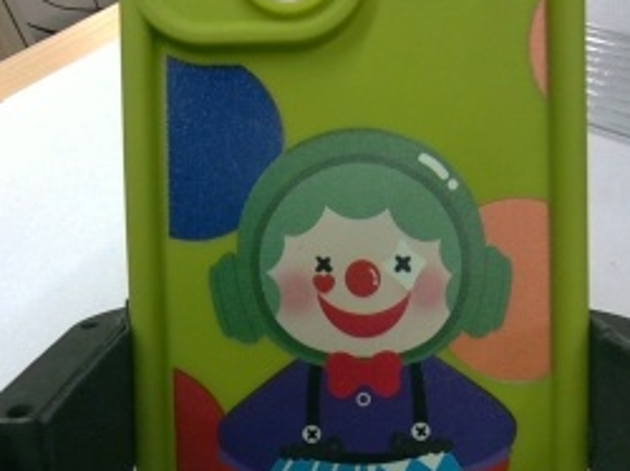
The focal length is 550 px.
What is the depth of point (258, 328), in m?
0.082
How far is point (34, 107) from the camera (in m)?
0.326
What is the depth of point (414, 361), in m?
0.082
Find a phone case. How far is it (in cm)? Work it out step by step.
Location: (356, 127)
Edges: (129, 299), (585, 299)
Size in pixels = 585 - 129 = 456 px
Physical size ≈ 6.9 cm
Distance = focal length * physical size / size in pixels = 550 * 6.9 / 456 = 8.3 cm
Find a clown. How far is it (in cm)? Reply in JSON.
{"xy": [364, 273], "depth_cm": 8.1}
